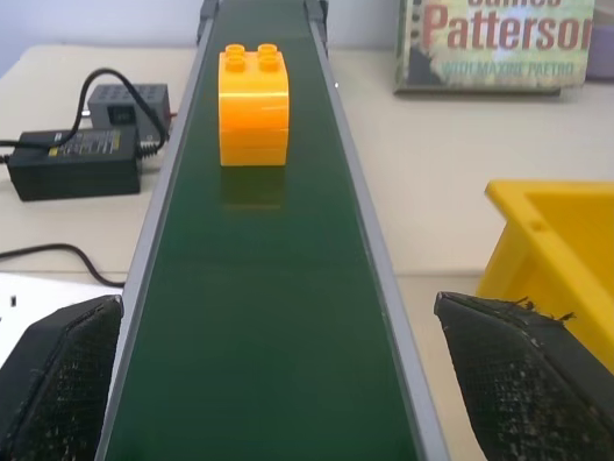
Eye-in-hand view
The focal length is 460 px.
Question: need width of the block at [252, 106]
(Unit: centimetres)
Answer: 3

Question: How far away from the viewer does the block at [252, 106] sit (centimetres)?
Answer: 20

